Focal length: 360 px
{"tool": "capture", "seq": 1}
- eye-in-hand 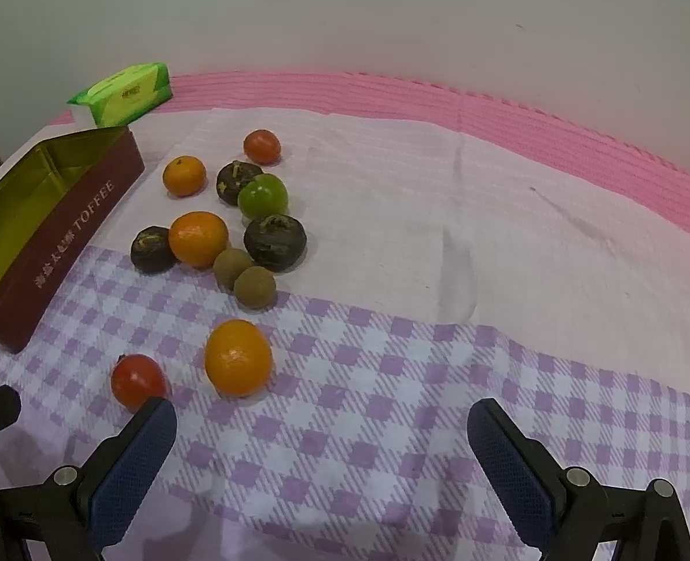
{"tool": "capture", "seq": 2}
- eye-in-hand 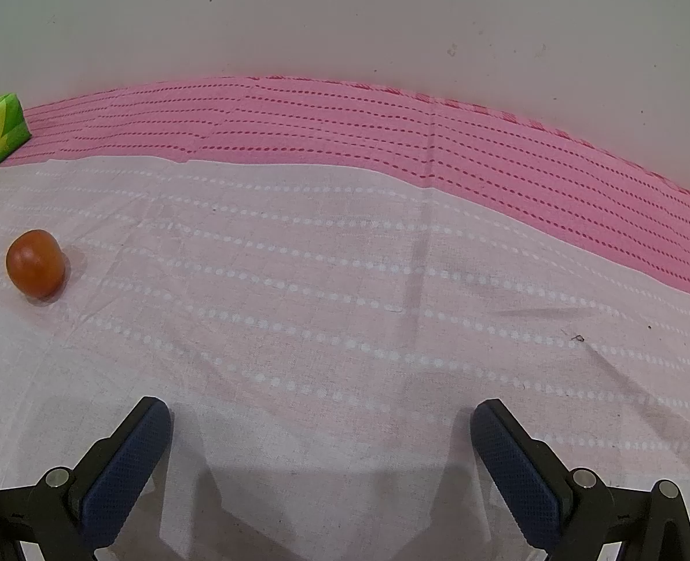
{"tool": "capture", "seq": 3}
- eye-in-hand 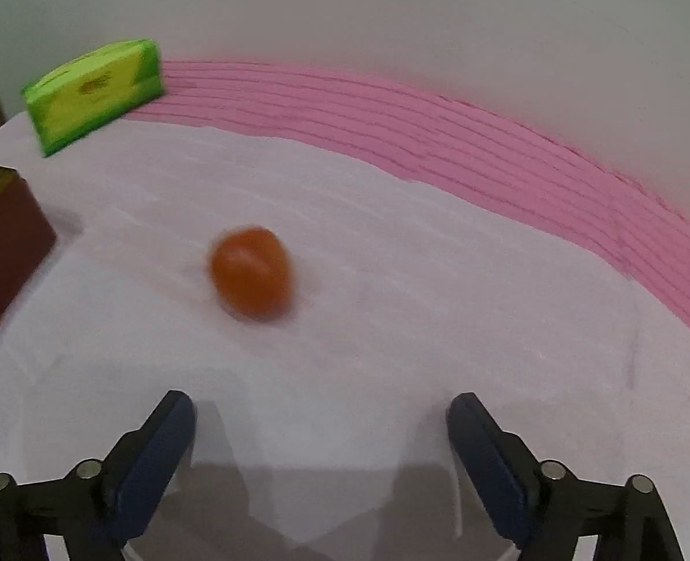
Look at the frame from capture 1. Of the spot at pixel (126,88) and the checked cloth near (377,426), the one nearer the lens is the checked cloth near (377,426).
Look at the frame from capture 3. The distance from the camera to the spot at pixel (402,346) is 5 inches.
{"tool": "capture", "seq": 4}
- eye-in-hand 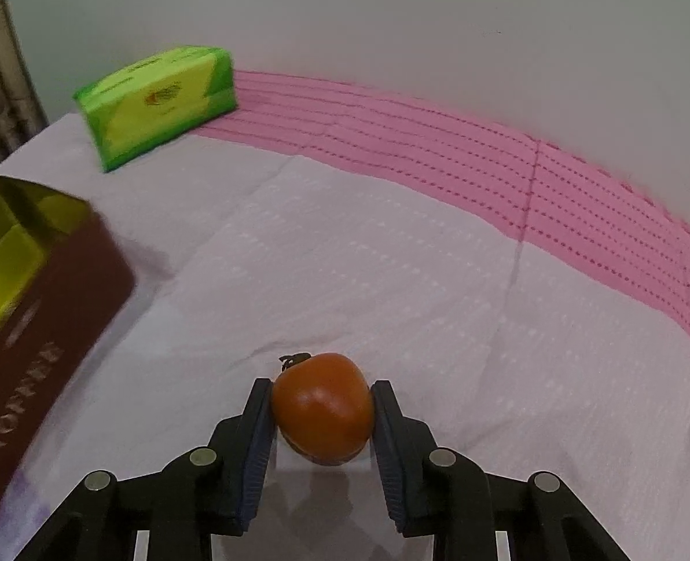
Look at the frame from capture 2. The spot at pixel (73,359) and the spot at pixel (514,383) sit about 7 inches from each other.
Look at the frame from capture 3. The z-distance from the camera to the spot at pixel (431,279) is 6 inches.
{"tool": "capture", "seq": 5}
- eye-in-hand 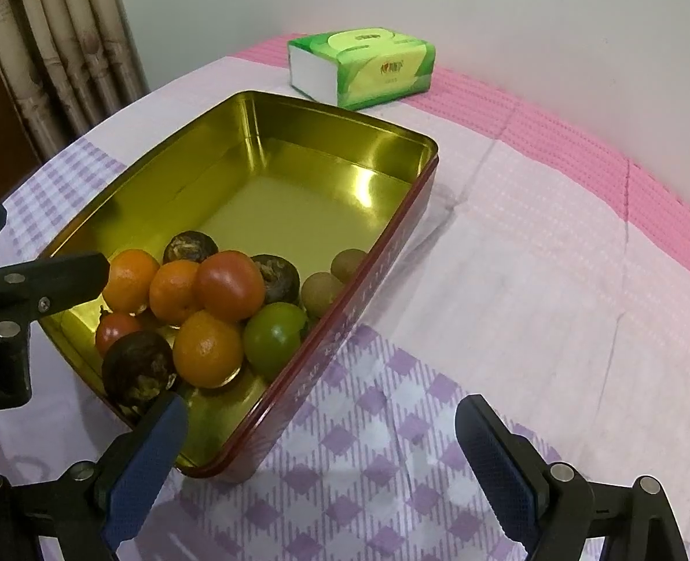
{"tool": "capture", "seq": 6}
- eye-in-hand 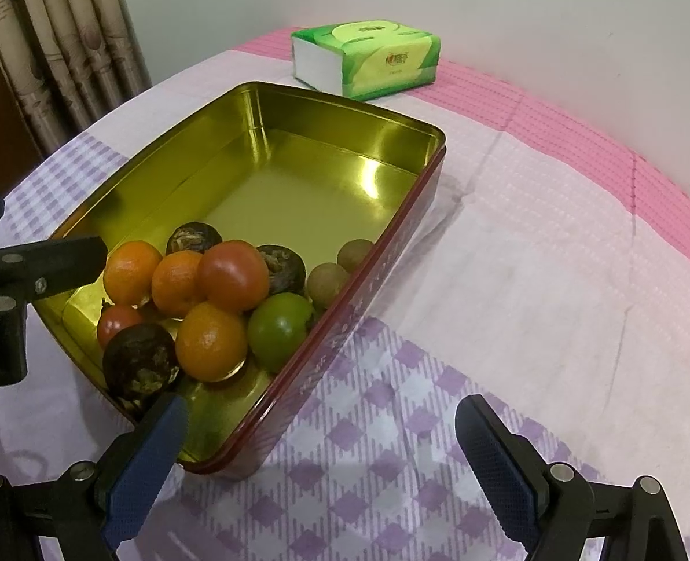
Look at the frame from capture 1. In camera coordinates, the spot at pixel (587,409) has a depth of 7 inches.
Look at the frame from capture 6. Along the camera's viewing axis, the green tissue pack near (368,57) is 11 inches out.
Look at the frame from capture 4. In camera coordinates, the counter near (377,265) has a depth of 7 inches.
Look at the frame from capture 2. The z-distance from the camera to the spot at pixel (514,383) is 5 inches.
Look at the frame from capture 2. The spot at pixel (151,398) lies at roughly 4 inches from the camera.
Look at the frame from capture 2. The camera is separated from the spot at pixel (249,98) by 10 inches.
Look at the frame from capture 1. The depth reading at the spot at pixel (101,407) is 6 inches.
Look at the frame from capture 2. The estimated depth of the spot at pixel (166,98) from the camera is 11 inches.
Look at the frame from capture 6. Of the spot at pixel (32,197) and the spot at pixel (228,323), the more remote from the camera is the spot at pixel (32,197).
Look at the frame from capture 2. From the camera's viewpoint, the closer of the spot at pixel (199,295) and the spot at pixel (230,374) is the spot at pixel (230,374).
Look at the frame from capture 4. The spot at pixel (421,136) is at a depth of 10 inches.
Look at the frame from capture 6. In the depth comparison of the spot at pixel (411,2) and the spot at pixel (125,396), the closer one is the spot at pixel (125,396).
